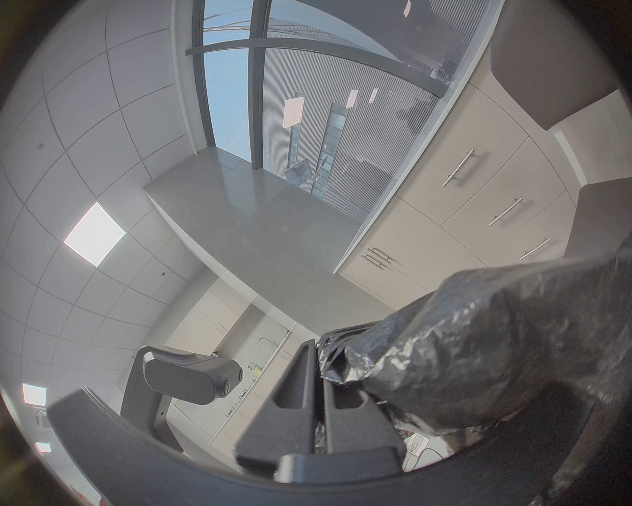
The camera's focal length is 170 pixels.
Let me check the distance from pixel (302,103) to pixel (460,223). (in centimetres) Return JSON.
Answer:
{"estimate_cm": 121.0}
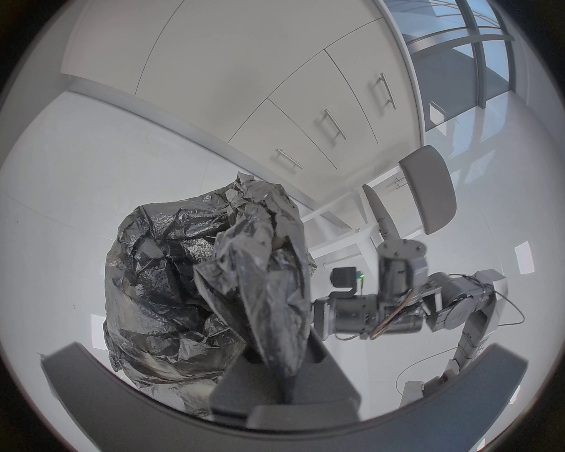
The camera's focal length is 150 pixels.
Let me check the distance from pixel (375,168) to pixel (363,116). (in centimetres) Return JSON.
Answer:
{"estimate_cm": 32.2}
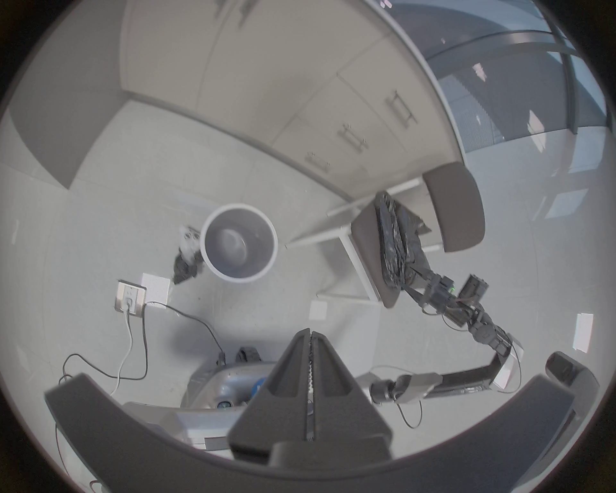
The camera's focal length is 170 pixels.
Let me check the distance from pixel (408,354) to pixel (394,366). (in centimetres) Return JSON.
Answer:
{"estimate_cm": 16.0}
